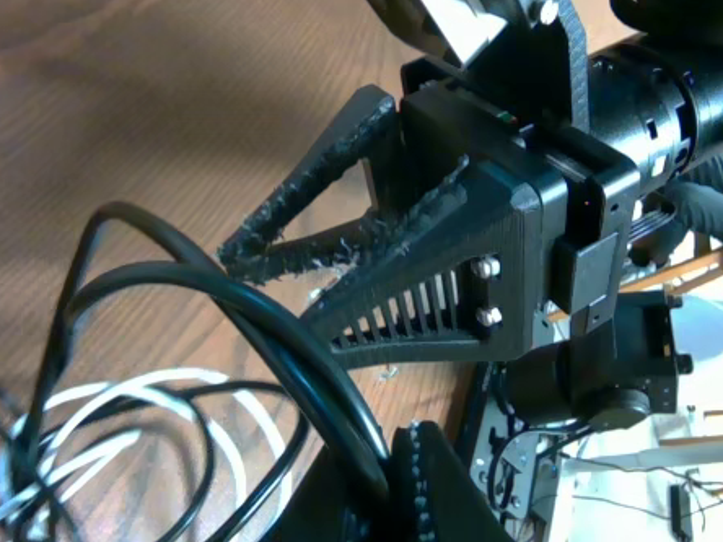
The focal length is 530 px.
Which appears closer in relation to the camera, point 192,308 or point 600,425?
point 192,308

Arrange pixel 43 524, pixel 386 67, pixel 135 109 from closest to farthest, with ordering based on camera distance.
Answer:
pixel 43 524
pixel 135 109
pixel 386 67

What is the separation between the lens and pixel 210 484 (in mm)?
301

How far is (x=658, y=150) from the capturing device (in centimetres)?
16.9

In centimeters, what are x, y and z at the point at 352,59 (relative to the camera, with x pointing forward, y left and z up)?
(52.0, 0.8, 20.9)

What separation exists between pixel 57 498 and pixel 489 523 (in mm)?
260

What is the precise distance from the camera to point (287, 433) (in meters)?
0.34

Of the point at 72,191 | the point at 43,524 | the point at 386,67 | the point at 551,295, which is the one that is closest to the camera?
the point at 551,295

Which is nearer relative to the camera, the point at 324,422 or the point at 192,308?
the point at 324,422

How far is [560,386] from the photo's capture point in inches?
15.50

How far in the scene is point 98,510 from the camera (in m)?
0.27

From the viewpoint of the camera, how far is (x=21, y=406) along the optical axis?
0.859ft

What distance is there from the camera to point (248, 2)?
1.493ft

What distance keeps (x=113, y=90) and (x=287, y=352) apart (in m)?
0.33

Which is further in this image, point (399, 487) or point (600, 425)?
point (600, 425)

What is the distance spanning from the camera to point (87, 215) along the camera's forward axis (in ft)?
1.02

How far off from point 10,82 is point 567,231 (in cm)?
32.3

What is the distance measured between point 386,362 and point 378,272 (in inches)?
1.37

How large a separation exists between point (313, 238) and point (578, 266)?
9.7 centimetres

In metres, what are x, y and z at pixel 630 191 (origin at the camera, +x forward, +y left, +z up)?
(0.132, -0.070, 0.021)

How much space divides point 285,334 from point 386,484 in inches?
1.00

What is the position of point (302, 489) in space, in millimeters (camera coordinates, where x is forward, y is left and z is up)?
(70, 8, -28)

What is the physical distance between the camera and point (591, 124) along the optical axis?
0.530 feet
